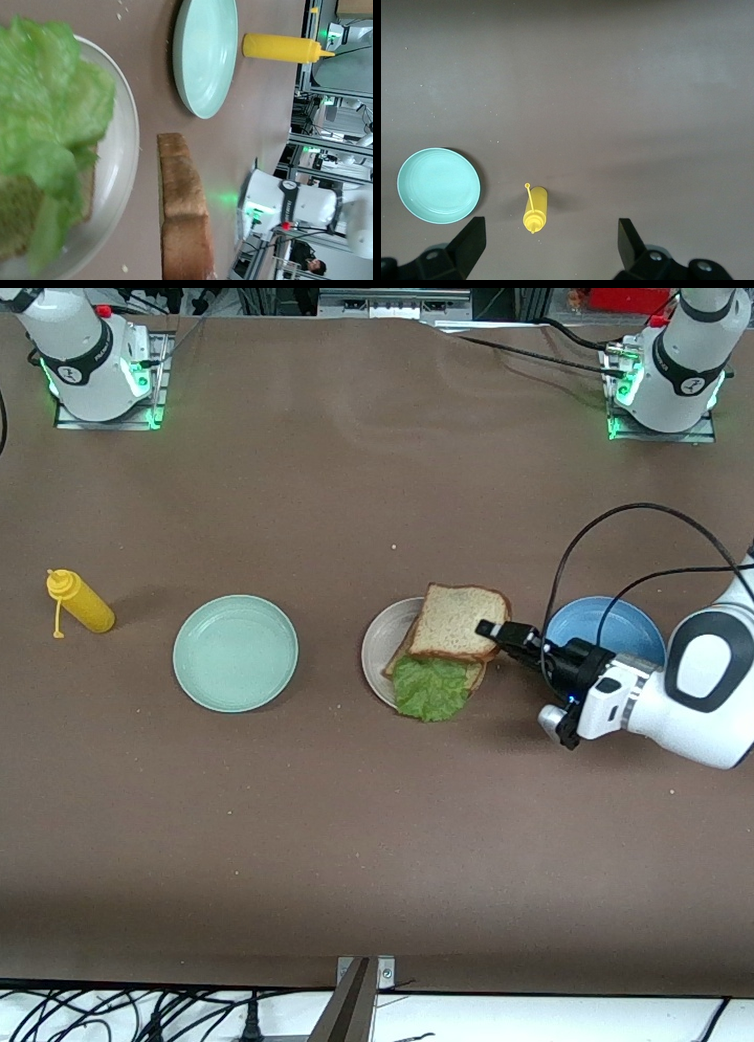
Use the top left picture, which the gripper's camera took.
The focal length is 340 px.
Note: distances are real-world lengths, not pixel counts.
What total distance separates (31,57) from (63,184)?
0.084m

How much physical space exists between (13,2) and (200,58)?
0.318 metres

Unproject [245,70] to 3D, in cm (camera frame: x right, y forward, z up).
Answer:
(13.8, 78.5, 16.2)

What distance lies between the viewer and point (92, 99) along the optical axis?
253 mm

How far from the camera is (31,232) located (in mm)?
247

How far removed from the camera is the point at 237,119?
79.6 cm

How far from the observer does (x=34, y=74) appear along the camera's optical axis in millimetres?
217

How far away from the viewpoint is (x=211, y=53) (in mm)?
559

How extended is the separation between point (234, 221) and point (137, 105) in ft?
2.188

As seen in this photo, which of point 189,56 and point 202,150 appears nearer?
point 189,56

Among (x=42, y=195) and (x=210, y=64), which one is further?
(x=210, y=64)

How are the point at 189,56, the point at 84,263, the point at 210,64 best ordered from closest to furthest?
the point at 84,263
the point at 189,56
the point at 210,64

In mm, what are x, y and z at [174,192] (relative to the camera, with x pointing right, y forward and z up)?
(-5, 142, -23)

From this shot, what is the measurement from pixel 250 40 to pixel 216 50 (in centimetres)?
17.7

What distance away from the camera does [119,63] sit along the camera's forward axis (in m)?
0.358

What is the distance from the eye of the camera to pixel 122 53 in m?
0.359

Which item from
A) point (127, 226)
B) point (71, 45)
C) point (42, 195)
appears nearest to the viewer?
point (71, 45)

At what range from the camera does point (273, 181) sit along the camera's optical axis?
1013mm

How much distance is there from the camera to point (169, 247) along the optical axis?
4.87 inches

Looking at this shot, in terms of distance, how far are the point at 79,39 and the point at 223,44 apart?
35.8 cm

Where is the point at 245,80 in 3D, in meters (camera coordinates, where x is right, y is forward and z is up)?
(0.144, 0.808, 0.143)

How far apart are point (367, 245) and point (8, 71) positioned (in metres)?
0.926
